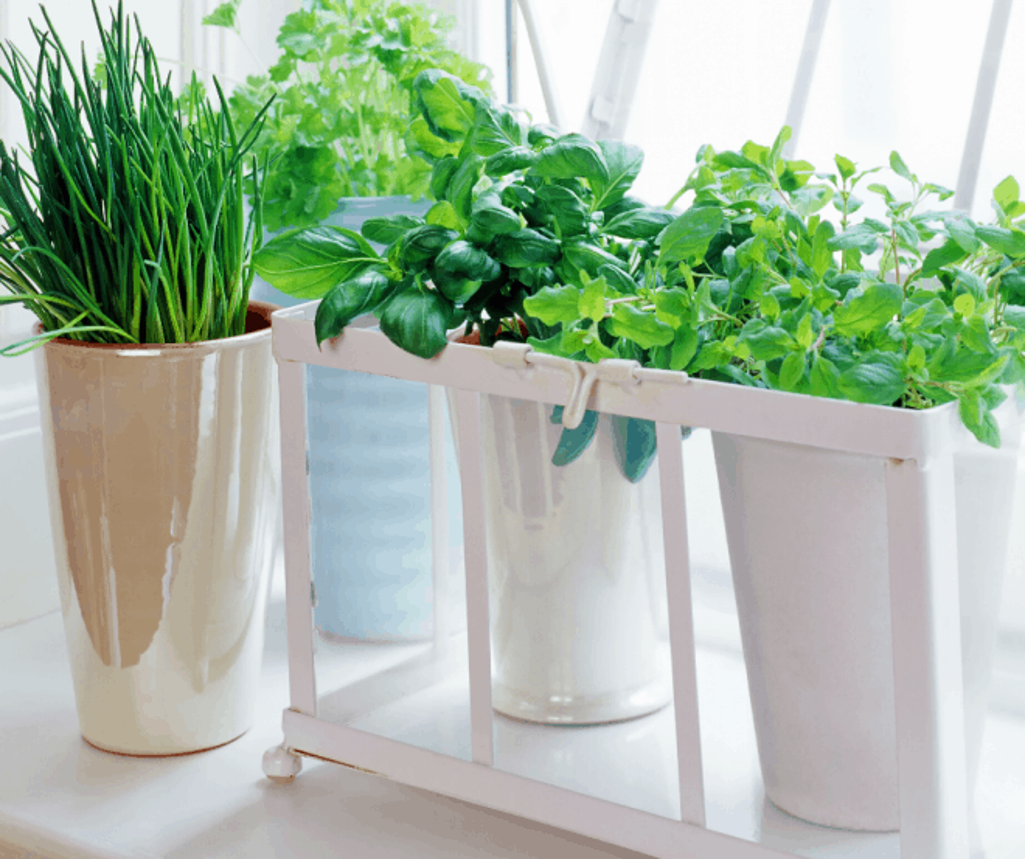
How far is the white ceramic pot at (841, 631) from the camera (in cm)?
133.2
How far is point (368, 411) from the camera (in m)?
1.498
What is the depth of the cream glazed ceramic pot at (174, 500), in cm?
147.2
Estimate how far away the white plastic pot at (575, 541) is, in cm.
140.1
